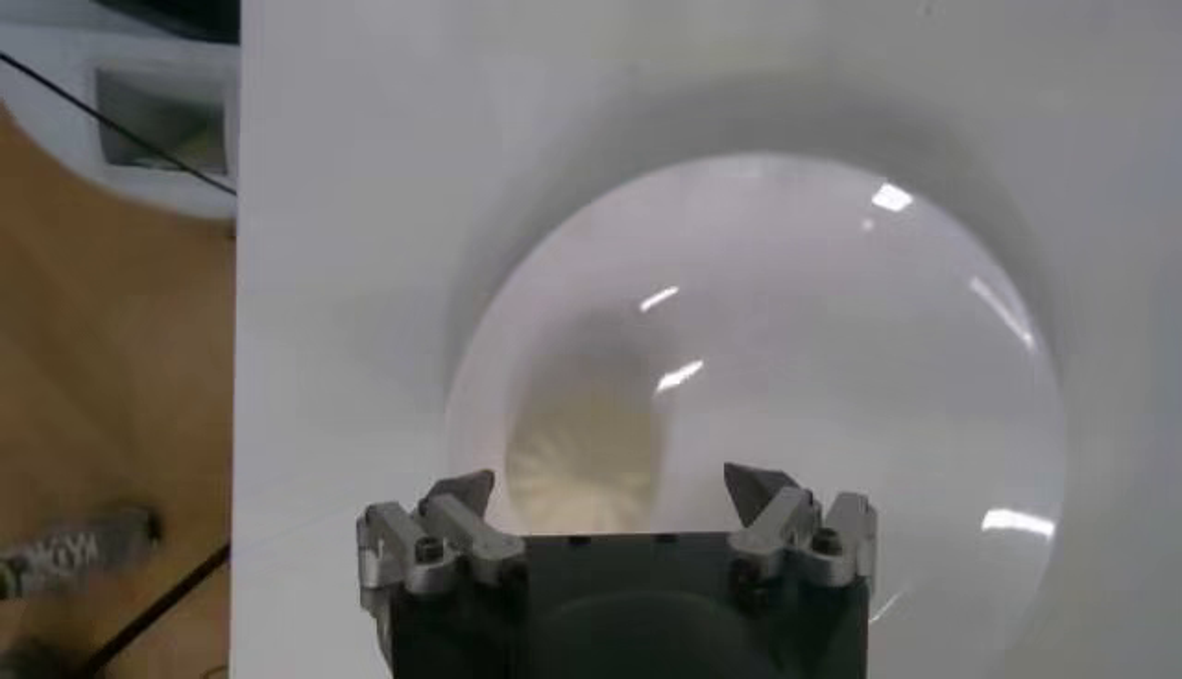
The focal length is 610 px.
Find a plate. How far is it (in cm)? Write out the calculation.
Location: (889, 369)
Opposite edges: (509, 280), (1061, 500)
Size in pixels = √((1061 - 509)² + (500 - 280)²) = 594 px
Physical size ≈ 31.1 cm
Depth = focal length · physical size / size in pixels = 610 · 31.1 / 594 = 31.9 cm
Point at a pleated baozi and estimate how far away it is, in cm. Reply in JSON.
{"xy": [582, 462], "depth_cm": 32.1}
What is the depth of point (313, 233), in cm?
32.2
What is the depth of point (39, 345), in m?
1.060
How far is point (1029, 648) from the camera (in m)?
0.345
